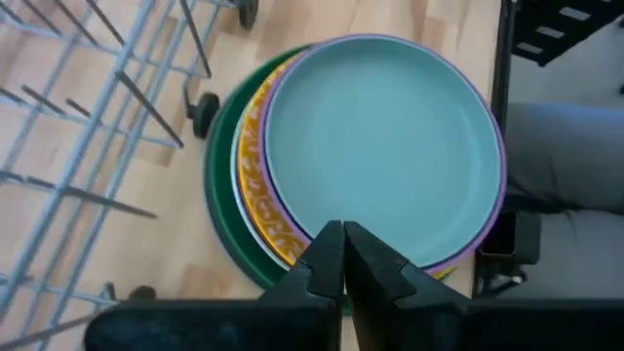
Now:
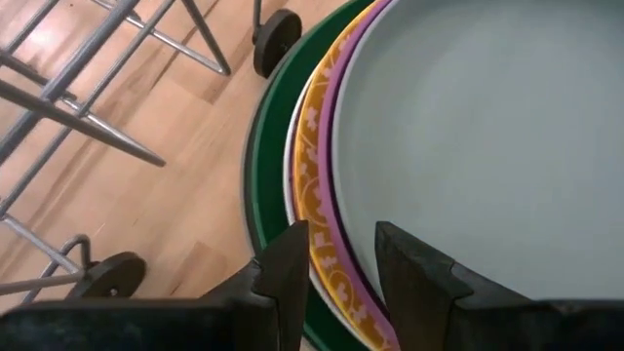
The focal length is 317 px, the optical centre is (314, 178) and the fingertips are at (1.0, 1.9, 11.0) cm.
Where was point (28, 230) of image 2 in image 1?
[65, 290]
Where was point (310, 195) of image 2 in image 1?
[258, 208]
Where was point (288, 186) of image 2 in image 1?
[242, 207]
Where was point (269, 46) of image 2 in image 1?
[203, 118]
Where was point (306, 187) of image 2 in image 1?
[255, 204]
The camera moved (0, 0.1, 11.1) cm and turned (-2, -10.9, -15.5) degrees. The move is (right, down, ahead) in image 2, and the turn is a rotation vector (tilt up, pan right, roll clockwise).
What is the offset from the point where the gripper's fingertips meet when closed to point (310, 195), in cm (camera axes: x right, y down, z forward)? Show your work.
Match in image 1: (258, 208)
Lens distortion: small
Without the rotation = (258, 208) rotated by (2, 10.9, 15.5) degrees = (314, 189)
Shift in y = 189 - 195 = -6 px, too small to triangulate
Estimated depth: about 12.9 cm
Right of the camera = (x - centre x) * depth / focal length = (310 - 314) * 12.9 / 317 = -0.2 cm
Down from the camera = (y - centre y) * depth / focal length = (195 - 178) * 12.9 / 317 = 0.7 cm
Offset = (right, down, depth) - fingertips = (-0.2, 0.7, 12.9) - (1.0, 1.9, 11.0) = (-1.2, -1.2, 1.9) cm
Between the fingers? no
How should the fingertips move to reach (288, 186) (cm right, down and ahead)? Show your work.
Match in image 1: (242, 207)
Lens distortion: small, but there's too little parallax to triangulate reliably
Estimated depth: about 15.9 cm
Right of the camera = (x - centre x) * depth / focal length = (288 - 314) * 15.9 / 317 = -1.3 cm
Down from the camera = (y - centre y) * depth / focal length = (186 - 178) * 15.9 / 317 = 0.4 cm
Offset = (right, down, depth) - fingertips = (-1.3, 0.4, 15.9) - (1.0, 1.9, 11.0) = (-2.3, -1.5, 4.9) cm
Between the fingers? no
